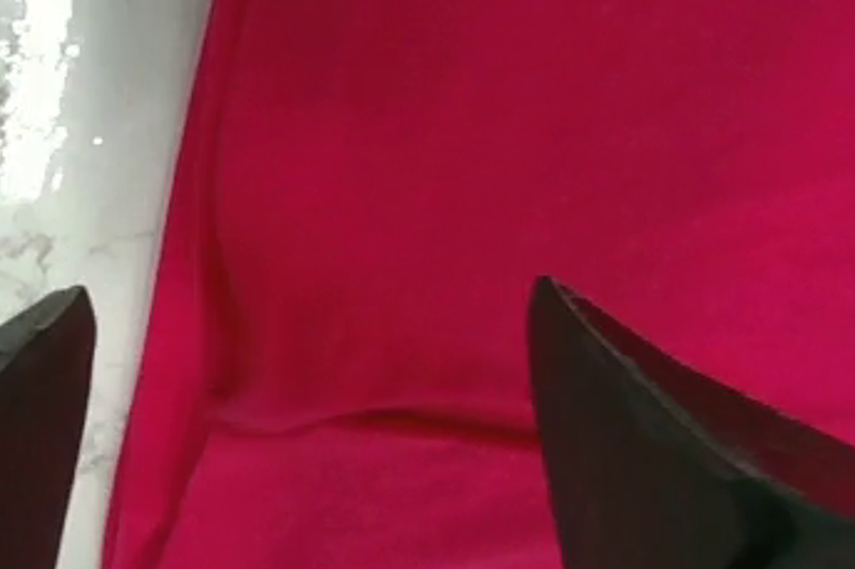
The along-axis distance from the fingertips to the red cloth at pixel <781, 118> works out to 5 cm.
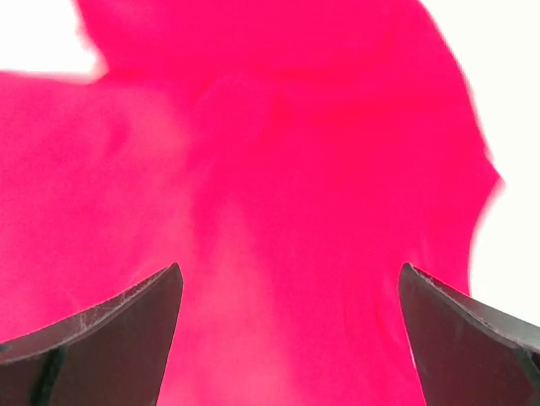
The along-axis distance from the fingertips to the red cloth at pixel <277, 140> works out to 13 cm.
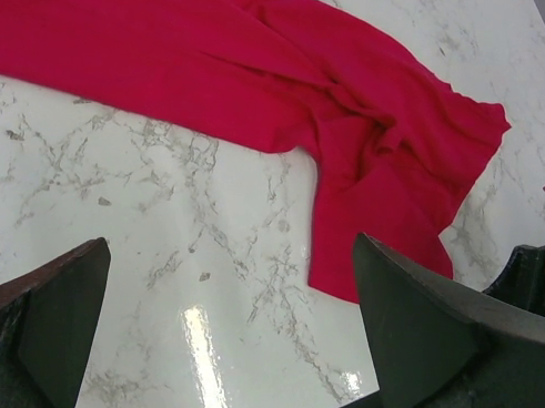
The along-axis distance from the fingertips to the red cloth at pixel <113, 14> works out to 30 cm.
